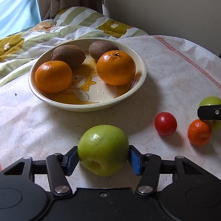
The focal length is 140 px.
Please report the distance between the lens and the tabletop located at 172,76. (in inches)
Approximately 10.7 in.
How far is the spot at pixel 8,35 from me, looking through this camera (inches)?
Approximately 34.4 in.
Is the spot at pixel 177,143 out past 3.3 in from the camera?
Yes.
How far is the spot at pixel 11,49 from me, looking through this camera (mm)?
Approximately 628 mm.
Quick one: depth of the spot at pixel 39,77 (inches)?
Approximately 7.3 in.
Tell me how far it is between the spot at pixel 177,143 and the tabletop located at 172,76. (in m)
Approximately 0.154 m.
